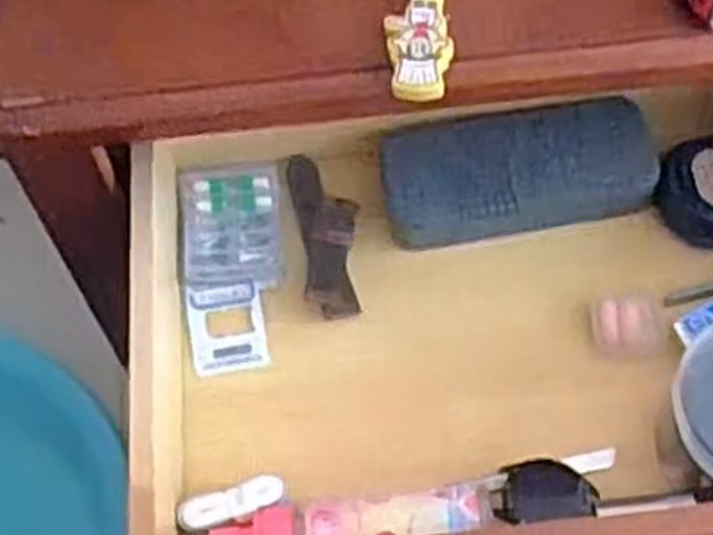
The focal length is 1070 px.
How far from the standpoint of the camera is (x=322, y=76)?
1.698ft

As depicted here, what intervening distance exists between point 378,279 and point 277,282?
5.8 centimetres

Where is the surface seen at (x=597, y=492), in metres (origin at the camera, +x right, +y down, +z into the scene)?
(0.123, 0.116, 0.539)

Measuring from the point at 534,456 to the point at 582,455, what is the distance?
0.084ft

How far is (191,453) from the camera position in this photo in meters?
0.573

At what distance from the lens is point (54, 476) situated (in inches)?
34.90

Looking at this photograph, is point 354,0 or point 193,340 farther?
point 193,340

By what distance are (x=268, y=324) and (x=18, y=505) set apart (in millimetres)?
382

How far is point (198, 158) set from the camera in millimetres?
653

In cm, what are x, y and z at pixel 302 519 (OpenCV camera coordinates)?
(-2.6, 12.3, 52.0)

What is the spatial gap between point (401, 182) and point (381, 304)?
7.2 centimetres

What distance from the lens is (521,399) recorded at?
583 mm

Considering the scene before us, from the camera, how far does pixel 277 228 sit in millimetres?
635

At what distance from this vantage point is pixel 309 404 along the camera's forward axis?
0.583 meters

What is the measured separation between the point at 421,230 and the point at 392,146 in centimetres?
5.5

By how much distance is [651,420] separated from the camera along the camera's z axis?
0.566 metres

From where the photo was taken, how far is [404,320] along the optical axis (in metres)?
0.608

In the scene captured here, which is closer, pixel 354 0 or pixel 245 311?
pixel 354 0

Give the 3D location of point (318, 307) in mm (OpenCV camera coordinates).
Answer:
(-22, 23, 611)

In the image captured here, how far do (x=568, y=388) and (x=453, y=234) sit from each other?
108 millimetres

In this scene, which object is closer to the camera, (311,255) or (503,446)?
(503,446)
